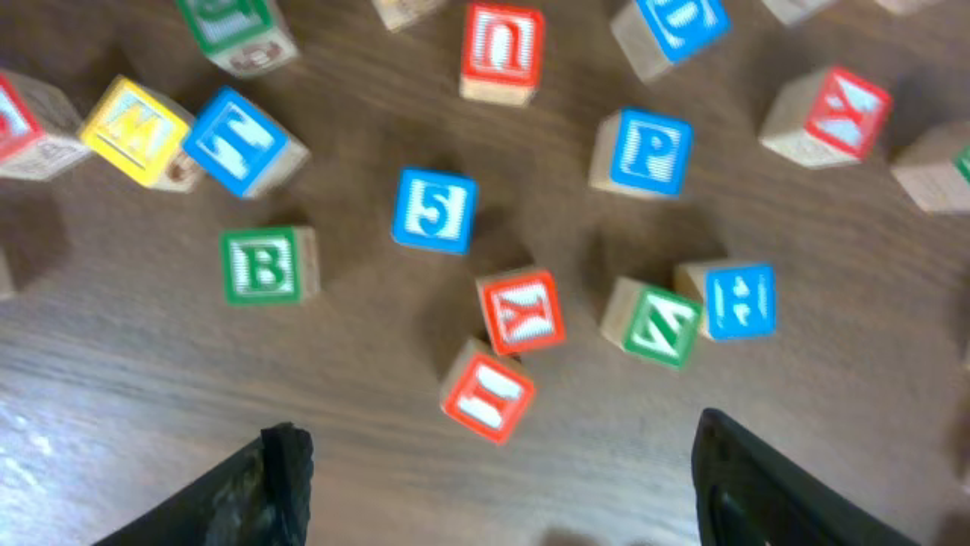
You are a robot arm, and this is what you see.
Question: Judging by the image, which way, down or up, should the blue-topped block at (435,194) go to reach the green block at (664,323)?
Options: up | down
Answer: down

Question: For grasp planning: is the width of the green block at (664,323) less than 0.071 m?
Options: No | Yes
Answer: Yes

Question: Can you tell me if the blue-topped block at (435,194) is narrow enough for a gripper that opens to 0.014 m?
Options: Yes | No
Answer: No

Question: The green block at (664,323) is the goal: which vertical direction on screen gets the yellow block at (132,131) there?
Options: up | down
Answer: down

